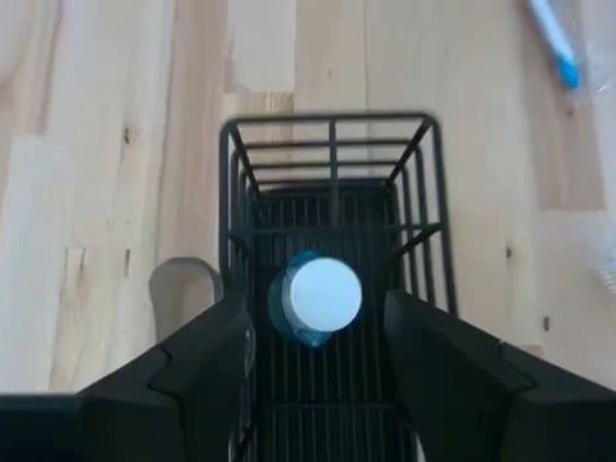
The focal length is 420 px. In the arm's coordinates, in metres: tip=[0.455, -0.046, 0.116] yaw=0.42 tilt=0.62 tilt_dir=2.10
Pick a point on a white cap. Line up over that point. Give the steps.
White cap: pixel (326, 293)
Spot straight below the gripper: (320, 314)
Gap right in the image ≈ 0.003 m
Gap up in the image ≈ 0.006 m
Image right, in the arm's axes = (cos(yaw), sin(yaw)) = (cos(0.42), sin(0.42)) = (0.913, 0.408)
Image up, in the arm's axes = (-sin(yaw), cos(yaw)) = (-0.408, 0.913)
Move = gap right · image right + gap up · image up = 0.003 · (0.913, 0.408) + 0.006 · (-0.408, 0.913) = (0.000, 0.007) m
Target = tip + move = (0.455, -0.046) + (0.000, 0.007) = (0.455, -0.039) m
Distance to move = √(0.000² + 0.007²) = 0.007 m
Lined up before moving (within 0.02 m)? 0.007 < 0.02, so yes
